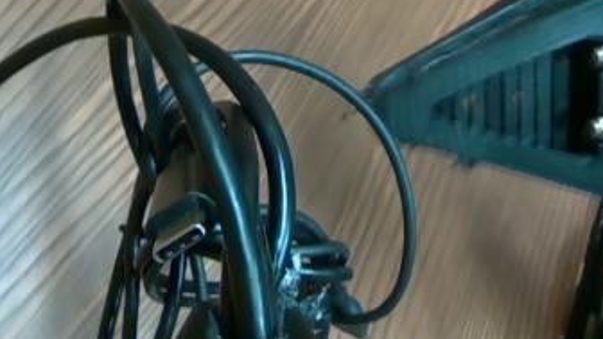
Which is nearest the camera out of pixel (329, 155) and pixel (557, 268)?

pixel (329, 155)

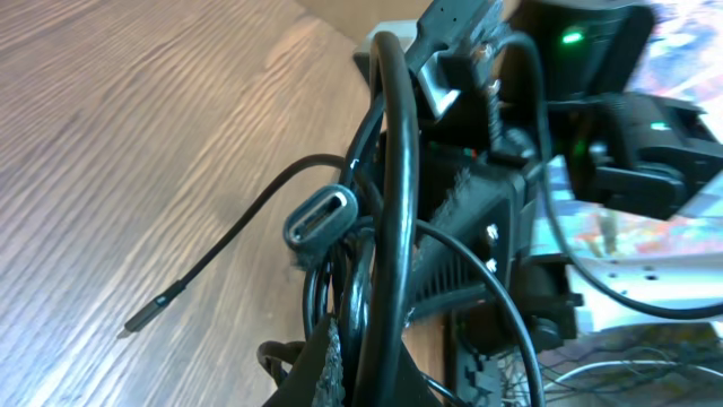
Which is nearest the camera out of pixel (308, 381) and pixel (600, 317)?

pixel (308, 381)

